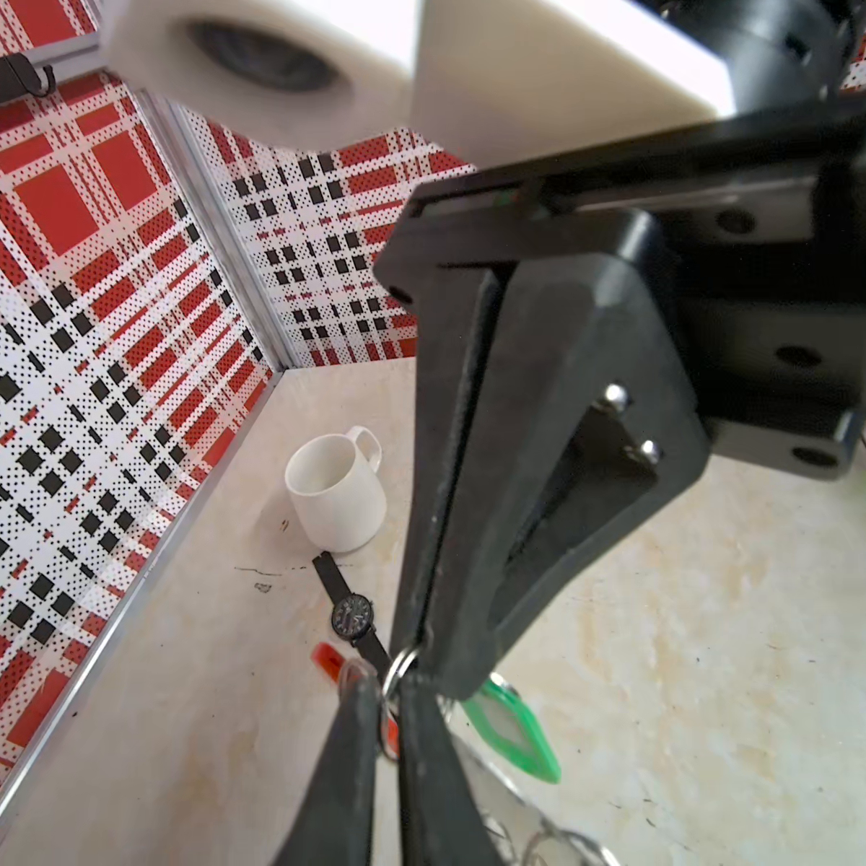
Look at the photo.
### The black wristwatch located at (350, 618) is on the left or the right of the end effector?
left

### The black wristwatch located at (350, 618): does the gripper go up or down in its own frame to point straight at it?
down

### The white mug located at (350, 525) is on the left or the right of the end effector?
left

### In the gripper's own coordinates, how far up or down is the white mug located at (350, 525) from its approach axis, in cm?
21.4 centimetres down

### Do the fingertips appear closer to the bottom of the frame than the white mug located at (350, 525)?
yes

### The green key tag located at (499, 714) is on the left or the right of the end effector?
right

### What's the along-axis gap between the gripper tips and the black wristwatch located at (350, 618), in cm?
27.0 centimetres

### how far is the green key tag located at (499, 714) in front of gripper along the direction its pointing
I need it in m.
0.019 metres

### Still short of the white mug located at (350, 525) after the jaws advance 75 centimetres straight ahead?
no

